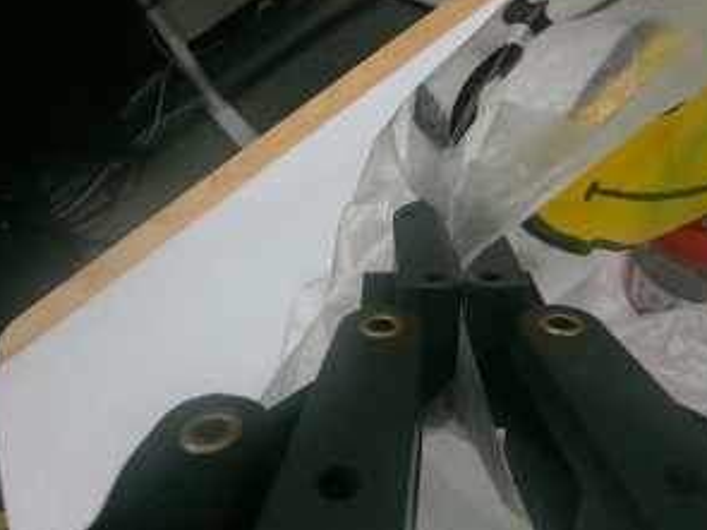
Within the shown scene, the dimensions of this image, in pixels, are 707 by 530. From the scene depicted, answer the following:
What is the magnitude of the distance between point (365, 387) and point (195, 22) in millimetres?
1699

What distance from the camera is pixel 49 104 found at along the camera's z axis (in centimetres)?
149.8

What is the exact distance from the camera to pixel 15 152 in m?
1.602

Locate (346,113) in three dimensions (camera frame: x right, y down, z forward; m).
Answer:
(-0.004, -0.113, 0.392)

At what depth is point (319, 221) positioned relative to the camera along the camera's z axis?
33.6 cm

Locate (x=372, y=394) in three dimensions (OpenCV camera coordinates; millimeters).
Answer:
(2, 16, 63)

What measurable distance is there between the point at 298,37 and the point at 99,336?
5.627 ft

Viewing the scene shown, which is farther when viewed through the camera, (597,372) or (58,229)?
(58,229)

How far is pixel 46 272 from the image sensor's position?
1.385m

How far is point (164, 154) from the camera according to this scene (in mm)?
1699

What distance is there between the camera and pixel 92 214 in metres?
1.640

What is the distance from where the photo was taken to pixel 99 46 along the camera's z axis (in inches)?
65.27

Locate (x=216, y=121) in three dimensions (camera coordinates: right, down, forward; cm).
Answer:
(-42.5, -45.4, 168.5)

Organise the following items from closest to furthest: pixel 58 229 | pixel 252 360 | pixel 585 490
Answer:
pixel 585 490 → pixel 252 360 → pixel 58 229

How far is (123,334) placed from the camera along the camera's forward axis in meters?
0.340

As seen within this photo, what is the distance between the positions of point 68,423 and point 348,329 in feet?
0.976

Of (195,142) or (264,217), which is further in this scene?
(195,142)

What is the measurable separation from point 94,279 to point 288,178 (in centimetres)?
16.4

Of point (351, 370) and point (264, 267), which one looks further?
point (264, 267)

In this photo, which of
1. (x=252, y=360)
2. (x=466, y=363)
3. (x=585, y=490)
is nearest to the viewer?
(x=585, y=490)

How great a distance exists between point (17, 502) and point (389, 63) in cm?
38.1

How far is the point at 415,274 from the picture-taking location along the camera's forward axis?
0.086 meters

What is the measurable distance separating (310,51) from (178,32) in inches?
17.24
